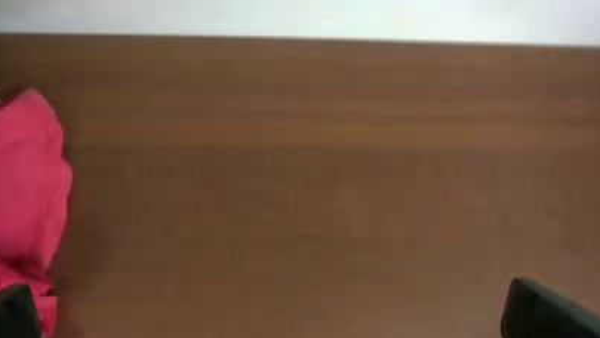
camera depth of the point at (119, 234):
20.1 inches.
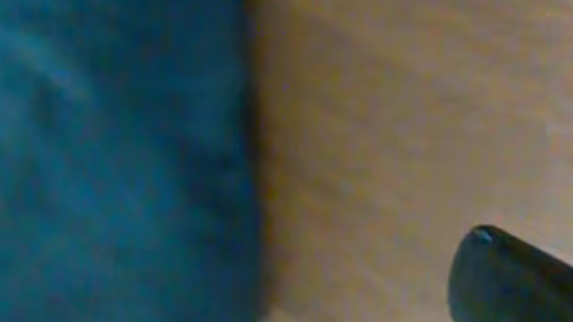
camera depth of the point at (535, 129):
6.8 inches.
